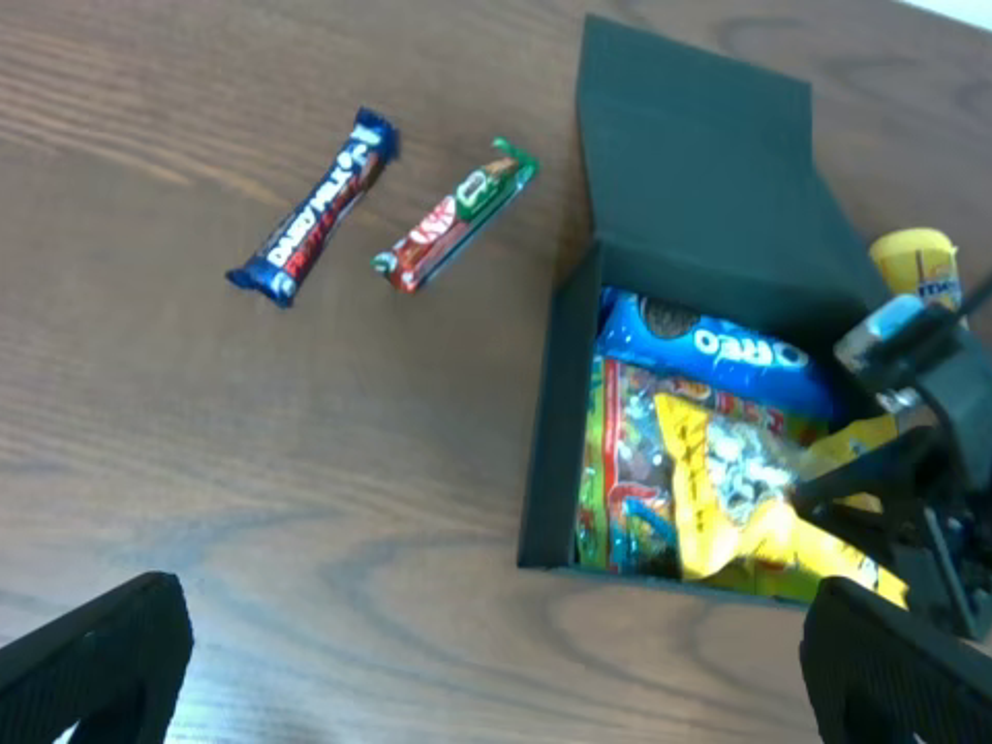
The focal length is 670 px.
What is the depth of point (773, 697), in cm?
40.8
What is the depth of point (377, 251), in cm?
42.8
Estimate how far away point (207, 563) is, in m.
0.358
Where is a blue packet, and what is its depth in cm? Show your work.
Pixel: (658, 337)
Endpoints: (714, 385), (733, 323)
Span in pixels = sqrt((733 - 714)**2 + (385 - 323)**2) = 65 px
True span ~ 4.0 cm
Distance from the camera = focal length * true span / span in pixels = 670 * 4.0 / 65 = 41.2 cm
